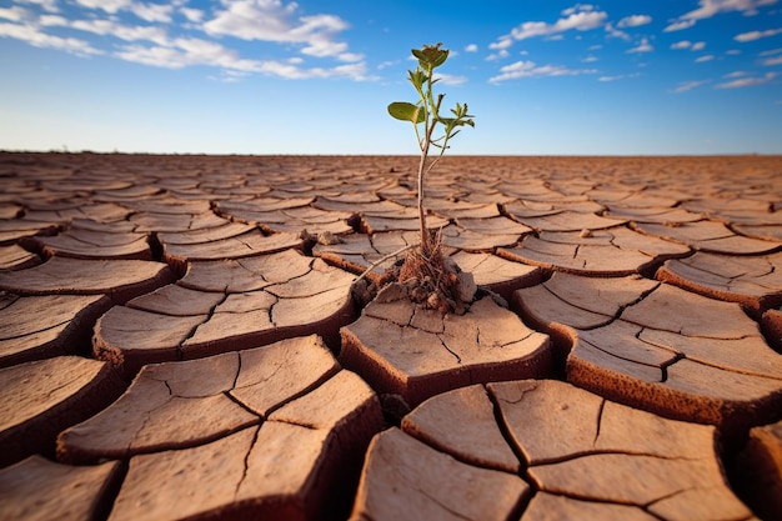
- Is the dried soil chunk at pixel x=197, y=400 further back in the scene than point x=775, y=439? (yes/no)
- Yes.
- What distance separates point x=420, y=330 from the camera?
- 41.3 centimeters.
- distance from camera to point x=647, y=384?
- 33.9 centimeters.
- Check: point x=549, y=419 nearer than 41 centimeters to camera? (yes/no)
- Yes.
